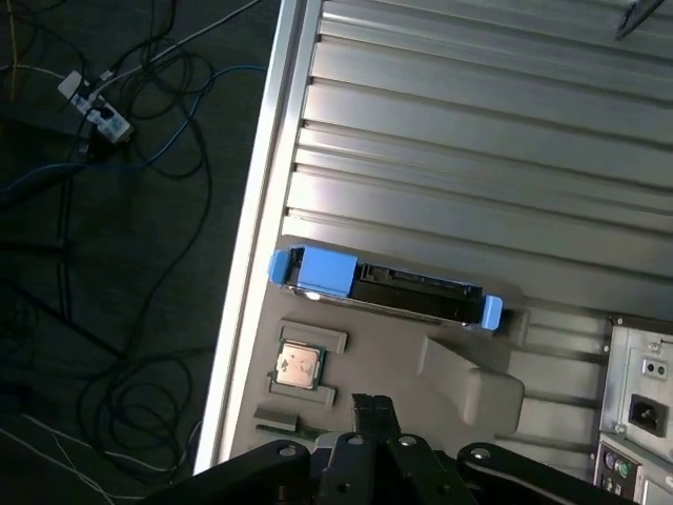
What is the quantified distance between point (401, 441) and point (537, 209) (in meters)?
0.313

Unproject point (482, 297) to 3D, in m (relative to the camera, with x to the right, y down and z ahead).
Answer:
(0.073, 0.020, 0.207)

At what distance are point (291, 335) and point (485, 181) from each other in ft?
0.699

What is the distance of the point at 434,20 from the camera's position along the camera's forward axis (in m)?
0.366

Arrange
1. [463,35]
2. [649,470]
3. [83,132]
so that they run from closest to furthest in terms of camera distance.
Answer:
[649,470], [463,35], [83,132]

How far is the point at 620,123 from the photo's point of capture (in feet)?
1.209

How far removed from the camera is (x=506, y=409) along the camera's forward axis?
0.216 metres

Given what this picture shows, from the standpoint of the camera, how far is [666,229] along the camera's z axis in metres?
0.367

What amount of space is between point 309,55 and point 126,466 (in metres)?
1.215

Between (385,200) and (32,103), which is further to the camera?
(32,103)

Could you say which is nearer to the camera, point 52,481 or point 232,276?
point 232,276

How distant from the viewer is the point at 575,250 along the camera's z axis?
364mm

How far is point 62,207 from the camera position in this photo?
3.683 ft

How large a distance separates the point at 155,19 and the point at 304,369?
3.968 feet

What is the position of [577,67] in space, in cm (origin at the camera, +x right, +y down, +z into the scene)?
(21.6, -17.0, 36.9)

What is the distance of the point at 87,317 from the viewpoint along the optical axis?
1.133 meters

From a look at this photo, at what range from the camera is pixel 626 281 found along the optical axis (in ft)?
1.198

